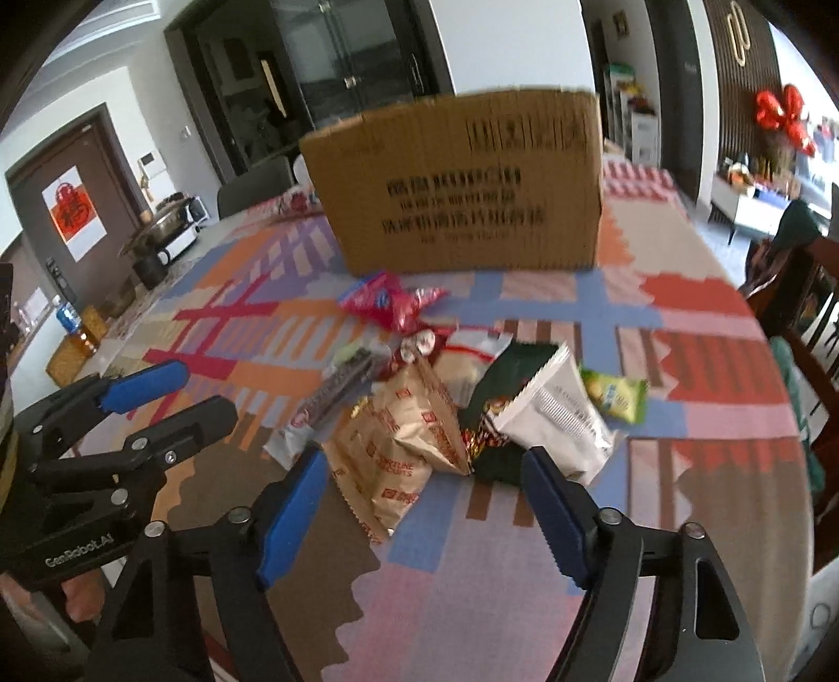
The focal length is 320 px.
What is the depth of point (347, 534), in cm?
15.0
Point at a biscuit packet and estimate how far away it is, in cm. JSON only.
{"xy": [403, 434], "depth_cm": 13.5}
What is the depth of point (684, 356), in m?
0.165
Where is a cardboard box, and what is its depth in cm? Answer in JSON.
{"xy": [491, 178], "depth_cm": 20.2}
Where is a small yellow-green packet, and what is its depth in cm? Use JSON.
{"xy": [622, 396], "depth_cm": 15.2}
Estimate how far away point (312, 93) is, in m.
1.170
